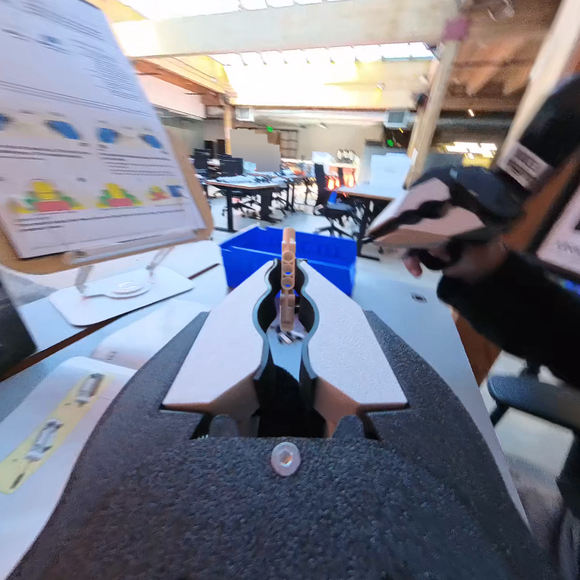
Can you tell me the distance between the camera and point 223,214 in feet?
14.848

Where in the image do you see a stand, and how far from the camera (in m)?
(78, 141), 0.374 m

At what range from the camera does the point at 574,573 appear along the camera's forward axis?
273 millimetres

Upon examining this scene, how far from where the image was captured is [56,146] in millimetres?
353

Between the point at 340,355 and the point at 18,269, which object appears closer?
the point at 340,355

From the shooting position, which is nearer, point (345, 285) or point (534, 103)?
point (345, 285)

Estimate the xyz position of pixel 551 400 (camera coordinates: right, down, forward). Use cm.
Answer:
(42.5, 18.0, 39.6)

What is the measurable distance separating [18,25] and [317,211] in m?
3.235

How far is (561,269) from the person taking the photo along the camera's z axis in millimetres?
510

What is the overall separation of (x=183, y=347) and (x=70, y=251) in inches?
14.74

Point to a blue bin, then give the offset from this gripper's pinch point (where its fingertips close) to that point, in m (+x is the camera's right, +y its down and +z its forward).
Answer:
[327,250], offset (0.101, -0.092, 0.509)

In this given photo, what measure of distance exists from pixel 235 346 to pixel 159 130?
57.5cm

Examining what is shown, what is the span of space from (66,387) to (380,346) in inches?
14.13

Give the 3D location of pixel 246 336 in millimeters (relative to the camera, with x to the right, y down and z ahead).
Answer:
(-15, 16, 85)

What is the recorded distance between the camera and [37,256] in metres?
0.317

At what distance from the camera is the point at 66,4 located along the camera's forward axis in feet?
1.356

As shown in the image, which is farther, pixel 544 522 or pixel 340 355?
pixel 544 522

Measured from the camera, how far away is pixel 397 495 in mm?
45

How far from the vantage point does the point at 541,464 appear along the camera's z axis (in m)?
1.006
